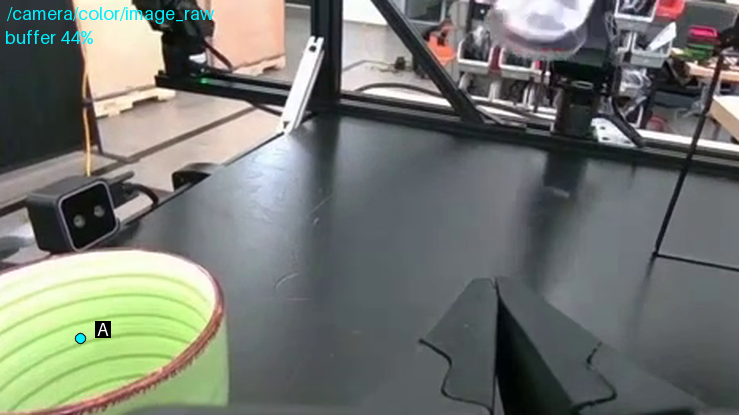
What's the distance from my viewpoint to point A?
about 19.9 cm

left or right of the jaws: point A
left

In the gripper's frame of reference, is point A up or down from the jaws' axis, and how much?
6.1 cm down

